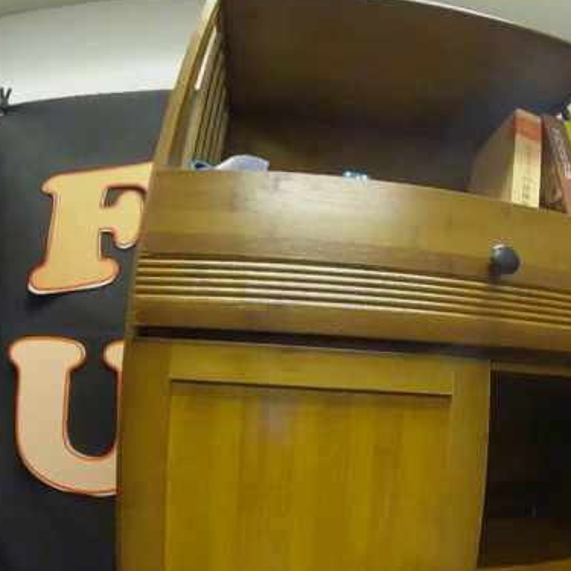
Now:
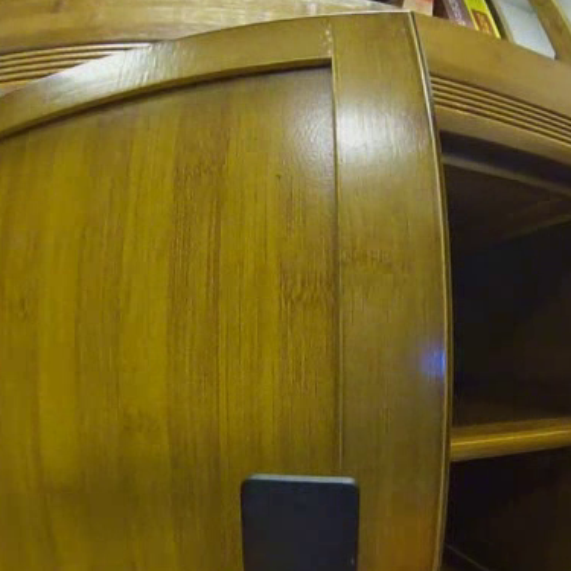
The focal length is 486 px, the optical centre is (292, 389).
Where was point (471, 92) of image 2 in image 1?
out of view
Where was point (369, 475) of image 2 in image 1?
out of view
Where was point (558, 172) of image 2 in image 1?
out of view
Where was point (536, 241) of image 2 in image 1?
out of view
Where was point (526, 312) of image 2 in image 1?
out of view
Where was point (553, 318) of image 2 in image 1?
out of view
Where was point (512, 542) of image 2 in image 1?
out of view
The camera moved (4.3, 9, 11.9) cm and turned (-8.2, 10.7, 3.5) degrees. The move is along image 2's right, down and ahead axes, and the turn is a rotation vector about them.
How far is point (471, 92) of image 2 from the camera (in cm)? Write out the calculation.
In image 1: out of view, so can't triangulate
Estimated depth ≈ 27.2 cm
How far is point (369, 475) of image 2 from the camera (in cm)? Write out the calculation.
In image 1: out of view, so can't triangulate
Estimated depth ≈ 16.0 cm
